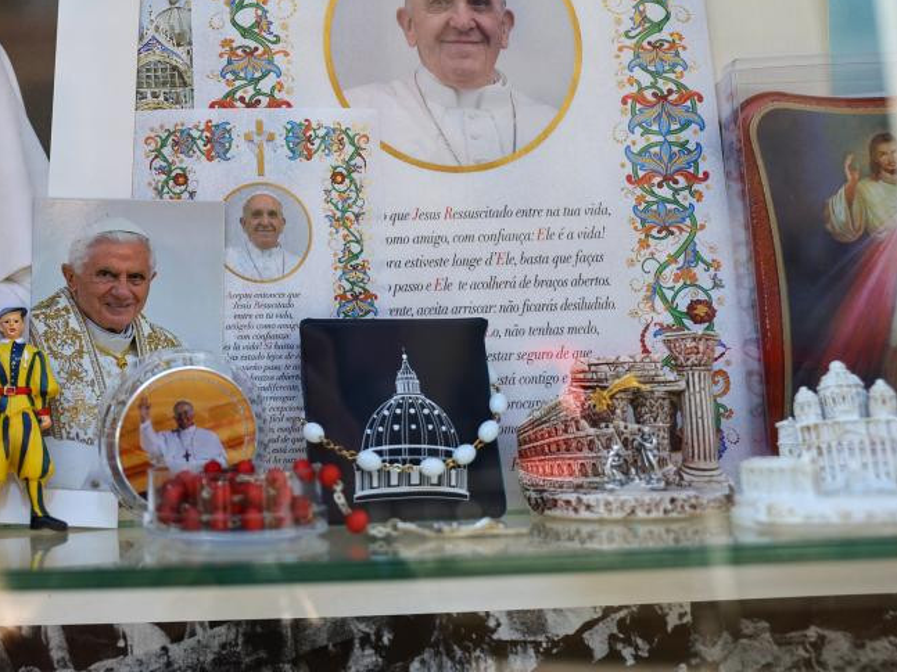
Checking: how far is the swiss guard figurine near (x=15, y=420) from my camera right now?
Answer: 0.890 meters
